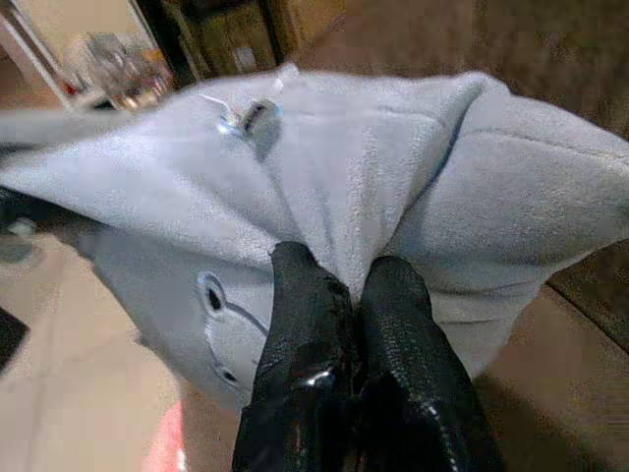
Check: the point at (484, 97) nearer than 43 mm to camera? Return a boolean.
false
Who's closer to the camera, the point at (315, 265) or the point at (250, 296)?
the point at (315, 265)
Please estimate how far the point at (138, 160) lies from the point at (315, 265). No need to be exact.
87 mm
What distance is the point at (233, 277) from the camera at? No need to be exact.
116 mm
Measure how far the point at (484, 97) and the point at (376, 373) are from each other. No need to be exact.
79 mm
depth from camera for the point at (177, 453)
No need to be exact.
509 mm
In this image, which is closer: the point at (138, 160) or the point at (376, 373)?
the point at (376, 373)
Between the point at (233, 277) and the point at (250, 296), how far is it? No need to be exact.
8 mm
